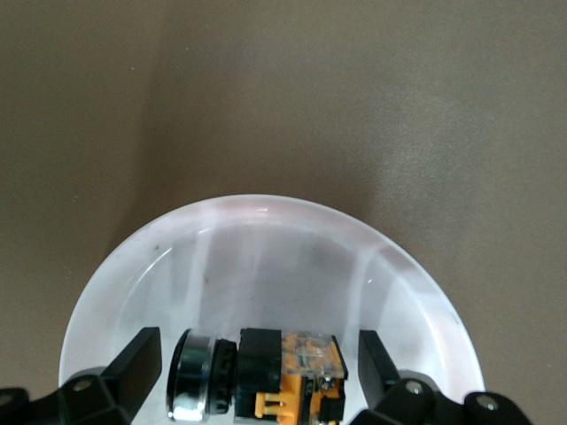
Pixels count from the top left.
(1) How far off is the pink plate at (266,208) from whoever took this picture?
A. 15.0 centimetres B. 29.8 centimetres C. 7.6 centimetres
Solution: A
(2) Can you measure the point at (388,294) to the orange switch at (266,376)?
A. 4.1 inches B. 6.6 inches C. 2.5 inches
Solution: C
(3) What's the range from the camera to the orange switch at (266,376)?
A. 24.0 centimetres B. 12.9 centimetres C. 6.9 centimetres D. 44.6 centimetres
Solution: B
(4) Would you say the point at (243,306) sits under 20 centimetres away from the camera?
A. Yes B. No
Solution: A
